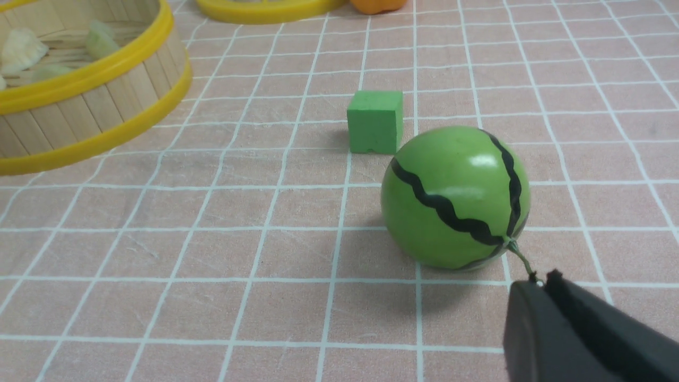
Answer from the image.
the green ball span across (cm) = 7.5
